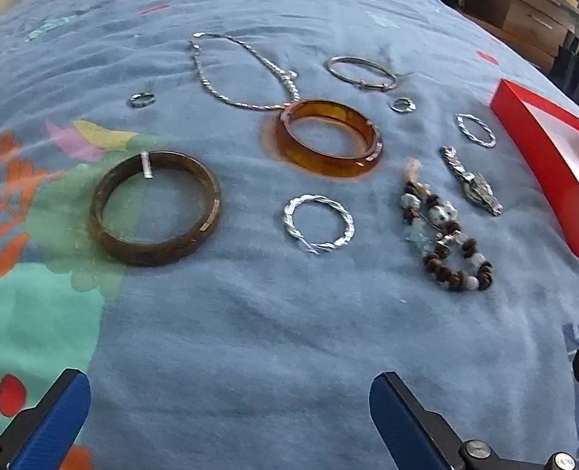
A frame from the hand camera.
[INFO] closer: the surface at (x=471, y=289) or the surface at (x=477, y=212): The surface at (x=471, y=289)
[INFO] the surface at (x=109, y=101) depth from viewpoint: 24.1 cm
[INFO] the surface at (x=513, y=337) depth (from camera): 16.3 cm
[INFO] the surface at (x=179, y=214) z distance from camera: 18.3 cm
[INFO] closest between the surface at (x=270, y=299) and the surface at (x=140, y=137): The surface at (x=270, y=299)
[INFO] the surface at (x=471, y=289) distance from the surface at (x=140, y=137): 22.4 cm
